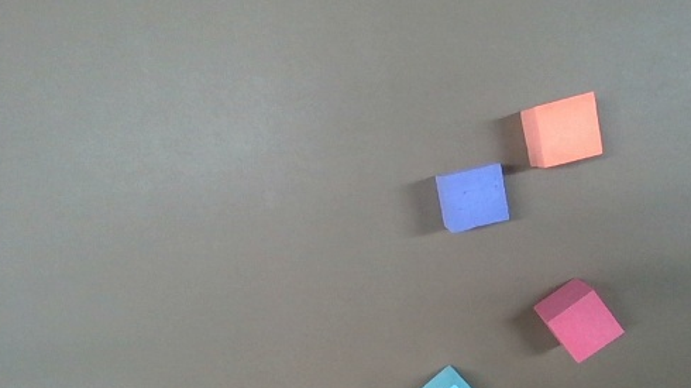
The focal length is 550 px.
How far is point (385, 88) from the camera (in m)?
0.601
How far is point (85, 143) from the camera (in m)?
0.624
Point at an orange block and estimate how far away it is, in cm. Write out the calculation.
Position in the image: (561, 129)
Endpoints: (527, 140), (598, 122)
Apparent size = √((598 - 527)² + (140 - 122)²) = 73 px
True size ≈ 7.0 cm
Depth = focal length × true size / apparent size = 550 × 7.0 / 73 = 52.7 cm
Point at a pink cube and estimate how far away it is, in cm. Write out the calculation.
Position in the image: (574, 312)
Endpoints: (557, 290), (600, 348)
Apparent size = √((600 - 557)² + (348 - 290)²) = 72 px
True size ≈ 7.8 cm
Depth = focal length × true size / apparent size = 550 × 7.8 / 72 = 59.6 cm
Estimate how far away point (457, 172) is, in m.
0.560
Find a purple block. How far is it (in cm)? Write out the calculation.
Position in the image: (473, 195)
Endpoints: (440, 205), (503, 191)
Apparent size = √((503 - 440)² + (205 - 191)²) = 65 px
True size ≈ 6.6 cm
Depth = focal length × true size / apparent size = 550 × 6.6 / 65 = 55.8 cm
